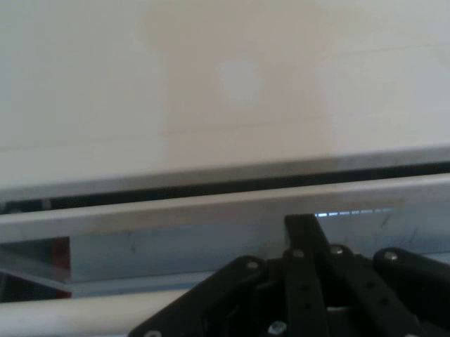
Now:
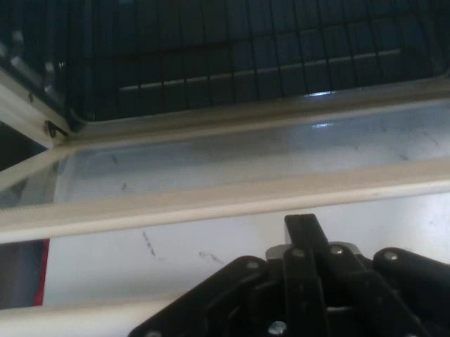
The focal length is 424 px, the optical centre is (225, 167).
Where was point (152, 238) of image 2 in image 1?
out of view
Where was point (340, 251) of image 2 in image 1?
on the gripper
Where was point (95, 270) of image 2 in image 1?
out of view
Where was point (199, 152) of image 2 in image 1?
hidden
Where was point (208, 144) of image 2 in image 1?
hidden
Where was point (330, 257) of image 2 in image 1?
on the gripper
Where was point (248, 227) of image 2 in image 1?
out of view
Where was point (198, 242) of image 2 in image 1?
out of view
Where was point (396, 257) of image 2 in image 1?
on the gripper
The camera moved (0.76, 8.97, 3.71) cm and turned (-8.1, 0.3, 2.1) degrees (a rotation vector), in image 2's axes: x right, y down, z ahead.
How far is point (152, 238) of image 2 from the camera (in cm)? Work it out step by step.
Match in image 1: out of view, so can't triangulate
Depth by eye ≈ 42.7 cm
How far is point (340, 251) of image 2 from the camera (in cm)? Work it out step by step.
Match in image 1: it moves with the camera, so can't triangulate
Depth by eye ≈ 13.7 cm
